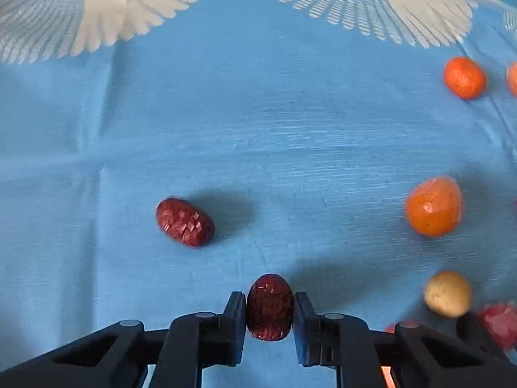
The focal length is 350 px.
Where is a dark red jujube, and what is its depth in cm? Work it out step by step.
Position in the image: (270, 312)
Edges: (267, 341), (271, 273)
Apparent span = √((271 - 267)² + (341 - 273)²) = 68 px
Actual span ≈ 2.8 cm
Depth = focal length × actual span / apparent span = 350 × 2.8 / 68 = 14.4 cm
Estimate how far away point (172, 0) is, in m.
0.260
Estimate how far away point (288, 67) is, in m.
0.240
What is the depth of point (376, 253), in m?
0.193
